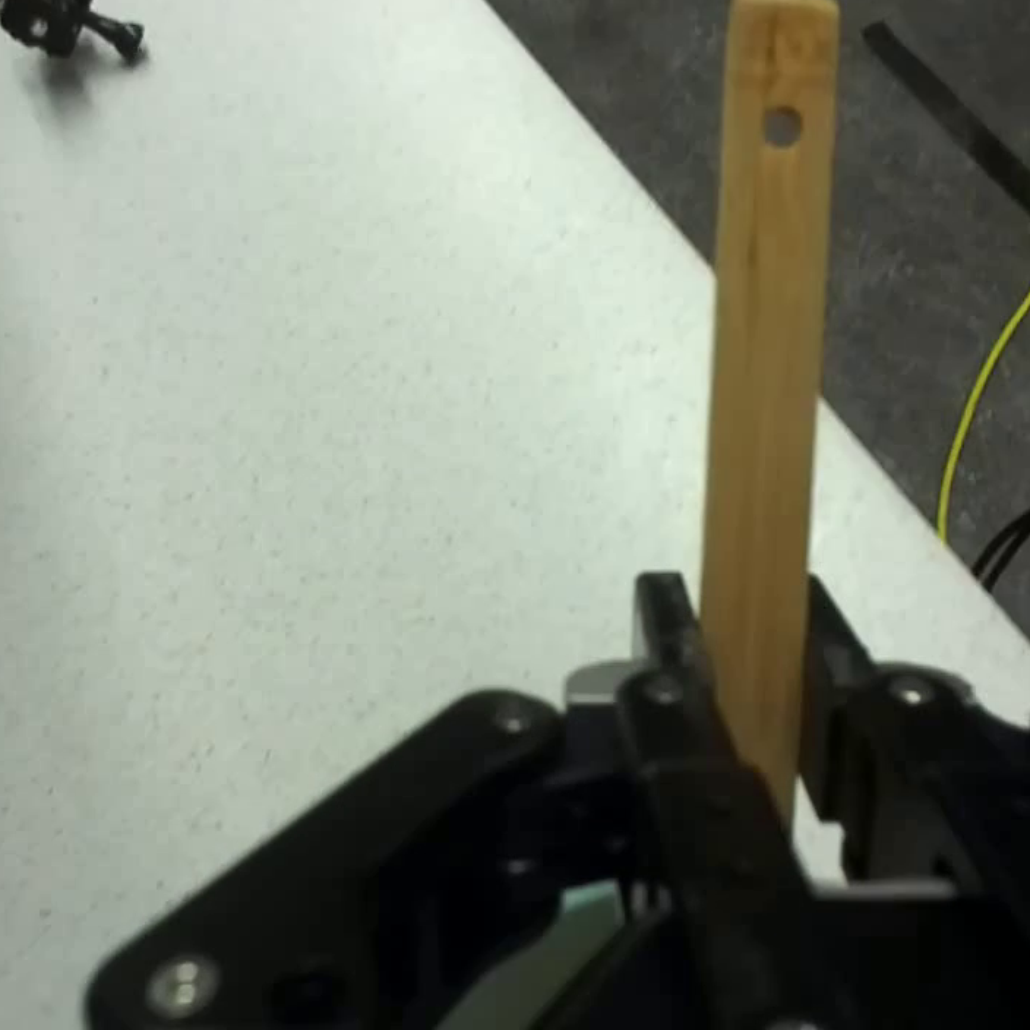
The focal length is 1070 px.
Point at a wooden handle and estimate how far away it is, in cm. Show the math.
Pixel: (783, 25)
Endpoints: (711, 404), (815, 409)
Size in pixels = sqrt((815 - 711)^2 + (409 - 404)^2) = 104 px
Physical size: about 1.4 cm
Depth = focal length * physical size / size in pixels = 1070 * 1.4 / 104 = 14.4 cm
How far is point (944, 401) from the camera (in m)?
1.349
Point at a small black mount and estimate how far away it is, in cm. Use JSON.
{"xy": [54, 29], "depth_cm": 51.5}
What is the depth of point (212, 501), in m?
0.403
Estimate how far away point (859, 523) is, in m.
0.345
